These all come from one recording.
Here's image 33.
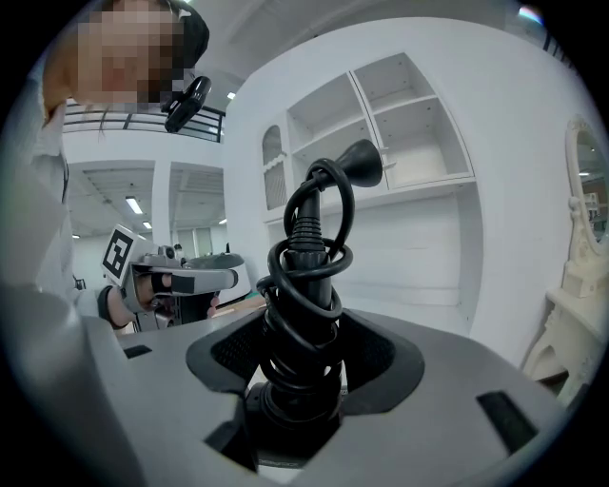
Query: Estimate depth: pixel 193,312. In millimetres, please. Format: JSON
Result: {"estimate_mm": 169}
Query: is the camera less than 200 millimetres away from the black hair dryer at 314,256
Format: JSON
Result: {"estimate": true}
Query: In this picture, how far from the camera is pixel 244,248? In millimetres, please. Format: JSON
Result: {"estimate_mm": 1655}
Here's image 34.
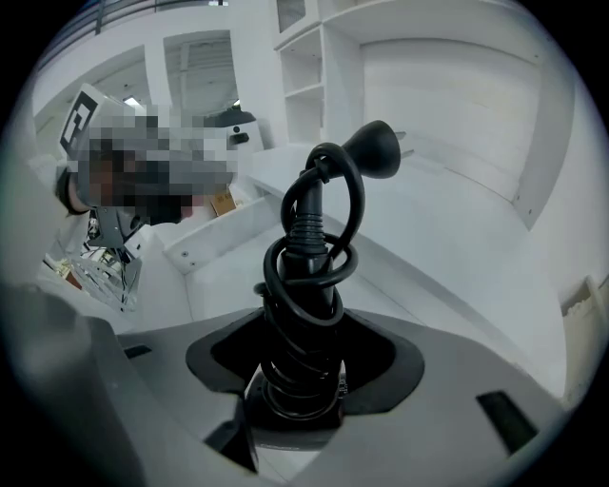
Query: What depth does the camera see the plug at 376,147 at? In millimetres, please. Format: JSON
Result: {"estimate_mm": 74}
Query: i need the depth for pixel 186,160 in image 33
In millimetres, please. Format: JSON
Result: {"estimate_mm": 1526}
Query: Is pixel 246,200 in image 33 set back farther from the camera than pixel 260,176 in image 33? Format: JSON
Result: {"estimate": true}
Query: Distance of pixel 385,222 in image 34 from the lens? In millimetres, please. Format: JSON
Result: {"estimate_mm": 150}
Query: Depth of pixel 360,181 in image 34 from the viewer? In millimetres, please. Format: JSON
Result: {"estimate_mm": 79}
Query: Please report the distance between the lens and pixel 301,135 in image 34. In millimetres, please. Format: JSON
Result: {"estimate_mm": 681}
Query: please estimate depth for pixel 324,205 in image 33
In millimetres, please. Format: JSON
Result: {"estimate_mm": 596}
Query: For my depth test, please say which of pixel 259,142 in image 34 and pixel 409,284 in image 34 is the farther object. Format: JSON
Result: {"estimate": "pixel 259,142 in image 34"}
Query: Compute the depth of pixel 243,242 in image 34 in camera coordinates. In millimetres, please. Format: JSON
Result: {"estimate_mm": 333}
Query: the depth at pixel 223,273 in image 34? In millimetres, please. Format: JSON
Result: {"estimate_mm": 269}
